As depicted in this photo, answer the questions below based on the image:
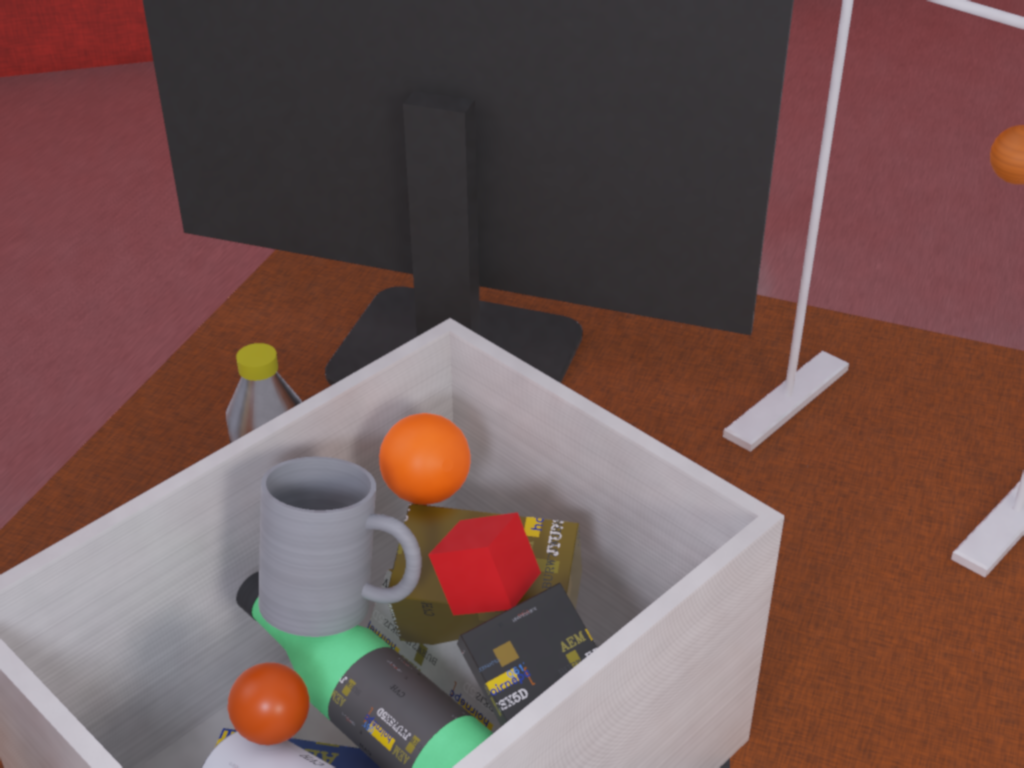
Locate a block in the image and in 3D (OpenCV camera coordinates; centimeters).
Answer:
(485, 564), at (-1.6, 11.1, 84.8)

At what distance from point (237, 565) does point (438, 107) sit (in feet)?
1.41

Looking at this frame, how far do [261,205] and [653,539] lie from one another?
56.5cm

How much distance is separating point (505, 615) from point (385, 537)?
23.9cm

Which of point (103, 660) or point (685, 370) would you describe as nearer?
point (103, 660)

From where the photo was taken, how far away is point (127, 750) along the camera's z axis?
95.2 cm

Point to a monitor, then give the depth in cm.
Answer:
(485, 153), 119.3 cm

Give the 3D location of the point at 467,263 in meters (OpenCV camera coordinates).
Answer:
(-0.040, -0.108, 1.237)

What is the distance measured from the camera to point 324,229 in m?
1.30

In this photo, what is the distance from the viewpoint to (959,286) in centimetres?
266.3

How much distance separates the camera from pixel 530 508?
103.6cm

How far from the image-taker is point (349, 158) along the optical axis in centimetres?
124.2

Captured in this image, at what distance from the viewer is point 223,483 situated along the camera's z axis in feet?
2.96

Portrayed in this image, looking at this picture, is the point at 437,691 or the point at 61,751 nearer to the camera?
the point at 61,751

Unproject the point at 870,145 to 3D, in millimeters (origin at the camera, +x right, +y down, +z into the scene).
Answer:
(805, -536, 3106)

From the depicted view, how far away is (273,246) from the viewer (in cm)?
133.2

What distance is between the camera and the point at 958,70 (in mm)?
3403

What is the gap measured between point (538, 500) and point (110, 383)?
62.80 inches

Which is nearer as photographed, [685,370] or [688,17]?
[688,17]
